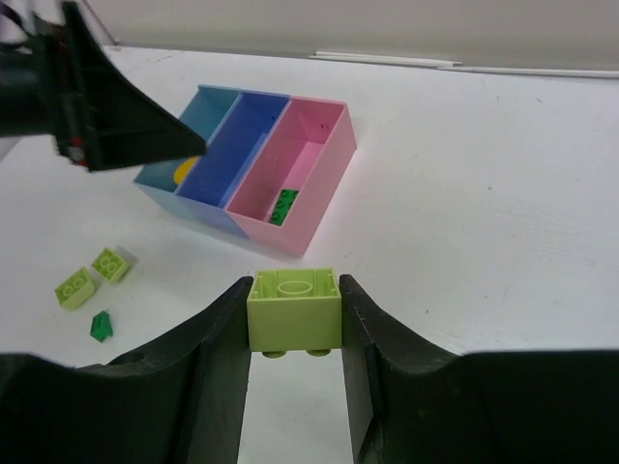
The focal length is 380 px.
camera range to the point at [550, 282]:
35.0 centimeters
nearer item, the point at [590, 366] vs the point at [550, 316]:
The point at [590, 366]
the point at [413, 391] distance from viewpoint:
4.6 centimeters
the point at [551, 265] depth estimate:
35.8 centimeters
distance from camera to the point at [370, 162]:
47.1 centimeters
lens-to-point at [378, 16] distance:
53.8 centimeters
